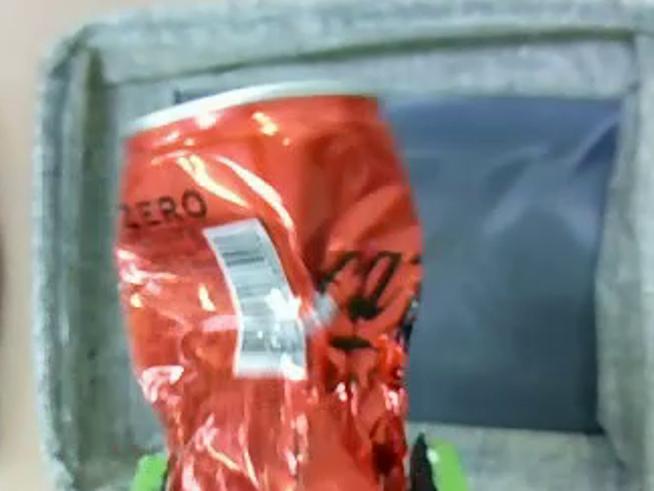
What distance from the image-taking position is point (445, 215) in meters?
0.33

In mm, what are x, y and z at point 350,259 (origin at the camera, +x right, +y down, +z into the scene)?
(4, 2, 126)

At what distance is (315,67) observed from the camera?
12.78 inches

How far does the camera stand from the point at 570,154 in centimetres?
31.7

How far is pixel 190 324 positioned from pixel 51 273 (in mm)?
208

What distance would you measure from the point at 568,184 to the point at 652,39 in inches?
3.22

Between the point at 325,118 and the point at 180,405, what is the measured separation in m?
0.06

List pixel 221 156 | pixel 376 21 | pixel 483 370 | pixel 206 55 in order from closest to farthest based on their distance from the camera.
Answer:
pixel 221 156 → pixel 376 21 → pixel 206 55 → pixel 483 370

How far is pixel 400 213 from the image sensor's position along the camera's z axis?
13.2 centimetres

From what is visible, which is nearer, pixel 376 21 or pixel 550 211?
pixel 376 21

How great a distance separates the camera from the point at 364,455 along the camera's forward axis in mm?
123

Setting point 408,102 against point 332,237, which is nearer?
point 332,237

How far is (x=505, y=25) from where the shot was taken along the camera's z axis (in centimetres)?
26.8

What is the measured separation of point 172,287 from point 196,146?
0.03 m

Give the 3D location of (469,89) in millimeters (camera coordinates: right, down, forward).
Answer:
(63, -69, 320)

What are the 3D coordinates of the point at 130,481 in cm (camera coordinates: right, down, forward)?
(-9.3, 11.1, 32.9)

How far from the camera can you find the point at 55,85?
30.3cm

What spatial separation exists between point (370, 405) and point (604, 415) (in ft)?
0.78

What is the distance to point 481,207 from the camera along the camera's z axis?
0.33m

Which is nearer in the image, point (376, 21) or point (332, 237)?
point (332, 237)

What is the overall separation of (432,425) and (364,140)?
0.800 feet

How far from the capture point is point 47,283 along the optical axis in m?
0.31

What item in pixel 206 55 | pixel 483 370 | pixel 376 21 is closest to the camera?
pixel 376 21
